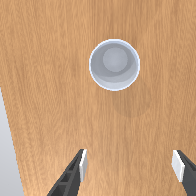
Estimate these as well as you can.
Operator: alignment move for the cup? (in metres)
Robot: left: 0.016 m, then up: 0.037 m
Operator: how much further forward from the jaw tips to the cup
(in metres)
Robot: 0.297 m
